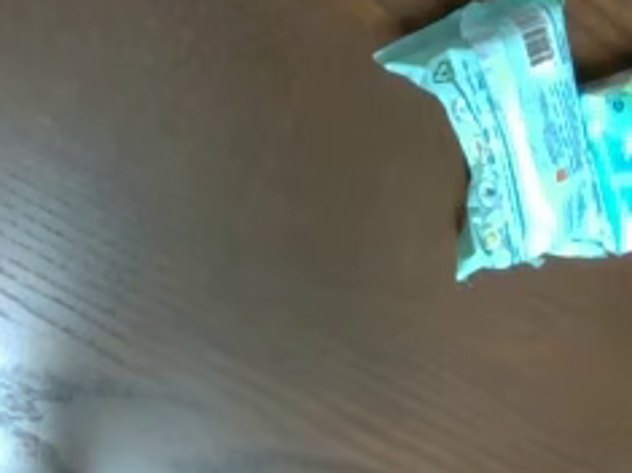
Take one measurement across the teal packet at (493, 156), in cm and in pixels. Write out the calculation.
Physical size ≈ 10.7 cm
Edges: (467, 7), (512, 264)
Apparent size = √((512 - 467)² + (264 - 7)²) = 261 px
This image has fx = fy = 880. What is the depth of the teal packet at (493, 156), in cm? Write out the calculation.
Distance from the camera = focal length × physical size / apparent size = 880 × 10.7 / 261 = 36.1 cm
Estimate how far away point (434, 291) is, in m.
0.398
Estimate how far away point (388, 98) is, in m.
0.377
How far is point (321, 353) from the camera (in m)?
0.394
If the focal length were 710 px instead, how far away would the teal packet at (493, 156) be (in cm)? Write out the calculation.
Distance from the camera = focal length × physical size / apparent size = 710 × 10.7 / 261 = 29.1 cm
